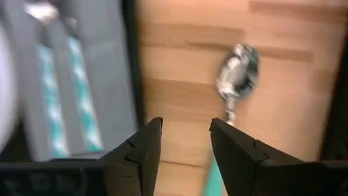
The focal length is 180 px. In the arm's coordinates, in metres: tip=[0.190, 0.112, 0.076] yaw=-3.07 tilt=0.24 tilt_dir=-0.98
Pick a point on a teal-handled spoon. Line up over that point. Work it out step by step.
Teal-handled spoon: pixel (239, 71)
Going straight down, the gripper lands at: (192, 102)
Error right in the picture ≈ 0.045 m
Error up in the picture ≈ 0.033 m
Picture right, in the arm's axes = (cos(yaw), sin(yaw)) = (cos(-3.07), sin(-3.07)) = (-0.997, -0.072)
Picture up, in the arm's axes = (-sin(yaw), cos(yaw)) = (0.072, -0.997)
Move = error right · picture right + error up · picture up = 0.045 · (-0.997, -0.072) + 0.033 · (0.072, -0.997) = (-0.042, -0.036) m
Goal = tip + move = (0.190, 0.112) + (-0.042, -0.036) = (0.148, 0.076) m
Distance to move = √((-0.042)² + (-0.036)²) = 0.055 m
Lined up before moving (within 0.02 m)? 0.055 ≥ 0.02, so no
